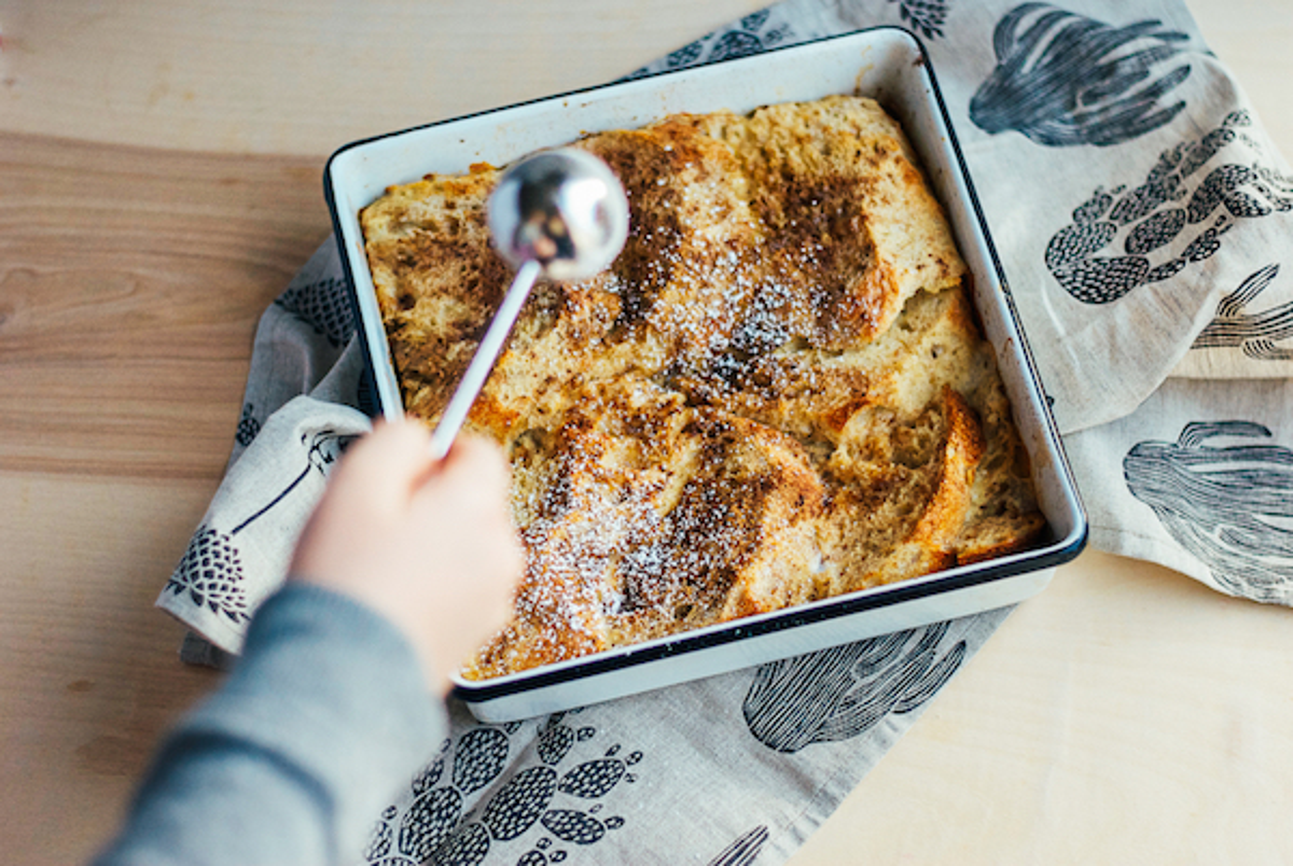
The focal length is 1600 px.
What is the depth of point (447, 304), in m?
0.615
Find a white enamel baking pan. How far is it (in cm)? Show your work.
Pixel: (740, 93)
Opposite edges: (572, 93), (927, 623)
Size in pixels = √((927 - 572)² + (623 - 93)²) = 638 px
Physical size ≈ 24.5 cm
Depth = focal length × physical size / size in pixels = 1600 × 24.5 / 638 = 61.4 cm
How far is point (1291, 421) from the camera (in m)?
0.629
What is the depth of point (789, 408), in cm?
59.7
